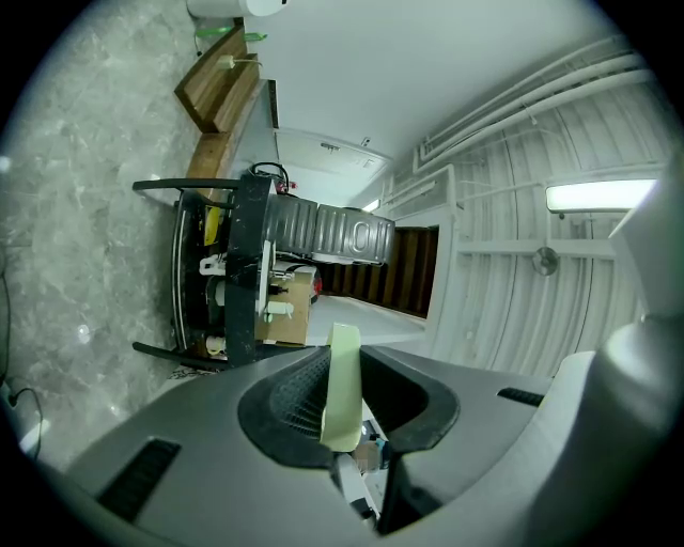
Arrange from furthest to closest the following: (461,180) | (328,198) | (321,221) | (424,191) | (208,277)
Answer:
(328,198), (424,191), (461,180), (321,221), (208,277)

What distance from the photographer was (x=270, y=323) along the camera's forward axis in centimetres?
123.9

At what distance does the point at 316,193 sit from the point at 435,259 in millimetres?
4038

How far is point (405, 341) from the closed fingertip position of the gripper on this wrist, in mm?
2182

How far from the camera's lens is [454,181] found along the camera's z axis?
5.323 ft

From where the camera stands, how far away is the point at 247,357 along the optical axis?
0.735 metres

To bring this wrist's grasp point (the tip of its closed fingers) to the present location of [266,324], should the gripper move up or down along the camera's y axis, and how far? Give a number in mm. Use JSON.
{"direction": "down", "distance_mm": 384}

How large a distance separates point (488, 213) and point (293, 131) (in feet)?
10.341

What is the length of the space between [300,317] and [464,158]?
9.430 ft

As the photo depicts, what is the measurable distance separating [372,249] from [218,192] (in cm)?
159.6

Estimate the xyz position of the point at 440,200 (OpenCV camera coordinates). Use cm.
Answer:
(146.4, -107.0, 211.3)

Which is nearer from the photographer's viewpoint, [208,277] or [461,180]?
[208,277]

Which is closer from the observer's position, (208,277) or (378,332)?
(208,277)

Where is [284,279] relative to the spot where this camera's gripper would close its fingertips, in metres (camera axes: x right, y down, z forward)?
(-0.460, 0.011, 1.088)

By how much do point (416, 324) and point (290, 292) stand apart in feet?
6.569

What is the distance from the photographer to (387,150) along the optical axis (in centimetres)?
243.2

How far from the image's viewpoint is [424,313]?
2204mm

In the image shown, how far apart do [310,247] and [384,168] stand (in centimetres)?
269.7

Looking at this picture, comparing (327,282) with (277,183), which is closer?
(277,183)

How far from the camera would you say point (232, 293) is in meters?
0.689

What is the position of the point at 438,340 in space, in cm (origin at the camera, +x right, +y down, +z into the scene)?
(120.4, 88.1, 178.8)

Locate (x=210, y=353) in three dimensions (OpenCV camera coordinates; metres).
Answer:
(-1.197, 0.738, 1.111)

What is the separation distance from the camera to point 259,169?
1.968 metres

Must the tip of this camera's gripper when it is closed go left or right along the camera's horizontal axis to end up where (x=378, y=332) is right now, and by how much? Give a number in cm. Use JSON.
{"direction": "right", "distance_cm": 42.7}

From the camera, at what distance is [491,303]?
4.612 feet

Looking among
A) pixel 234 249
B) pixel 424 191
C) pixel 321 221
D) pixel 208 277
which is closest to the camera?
pixel 234 249

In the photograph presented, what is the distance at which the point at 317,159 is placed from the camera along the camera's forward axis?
9.826 feet
